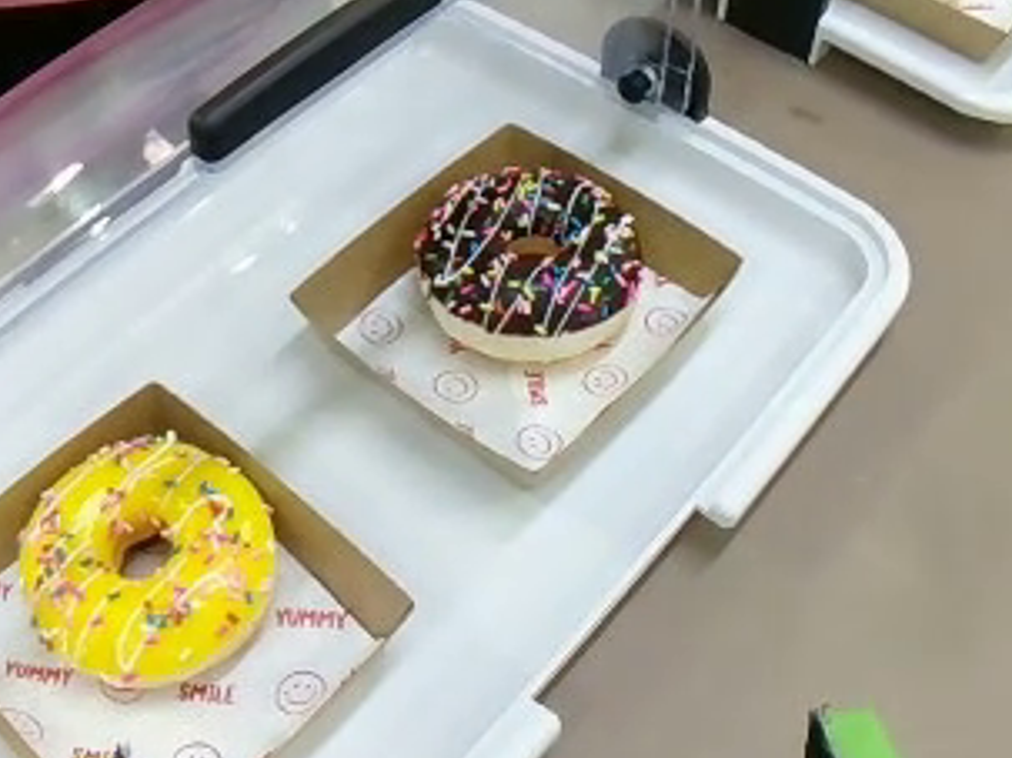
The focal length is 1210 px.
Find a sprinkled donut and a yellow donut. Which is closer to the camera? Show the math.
Sprinkled donut: pixel (526, 255), depth ~ 48.5 cm
Yellow donut: pixel (178, 622), depth ~ 40.0 cm
Depths: 40.0 < 48.5
Closer: yellow donut
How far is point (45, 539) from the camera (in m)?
0.420
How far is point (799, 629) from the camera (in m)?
0.436
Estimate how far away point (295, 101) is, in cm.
32.3
